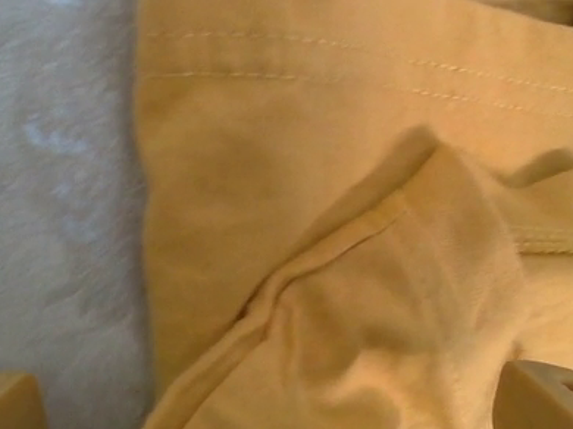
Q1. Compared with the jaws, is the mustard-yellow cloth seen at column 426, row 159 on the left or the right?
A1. right

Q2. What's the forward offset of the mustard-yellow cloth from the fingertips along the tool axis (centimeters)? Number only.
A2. 4.3

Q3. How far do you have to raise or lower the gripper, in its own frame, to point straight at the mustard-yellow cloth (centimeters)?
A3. up: 2.2

